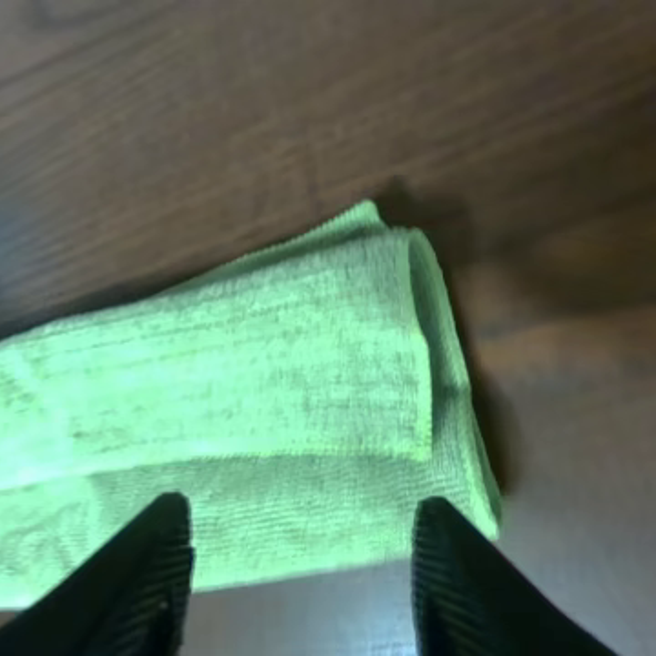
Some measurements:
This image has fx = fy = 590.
> How far left or right of the fingertips is the cloth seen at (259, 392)?
0.014 meters to the left.
> What is the depth value of the cloth?
0.192 meters.
